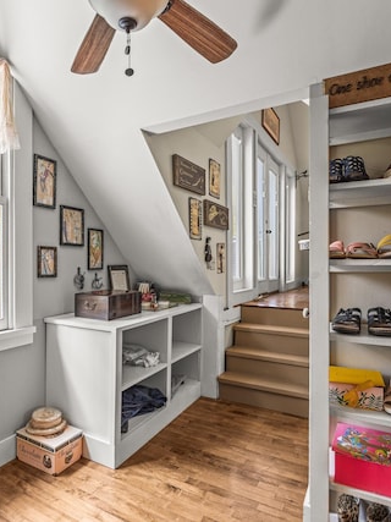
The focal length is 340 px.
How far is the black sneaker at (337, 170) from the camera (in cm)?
141.1
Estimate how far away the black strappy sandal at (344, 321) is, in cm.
138.1
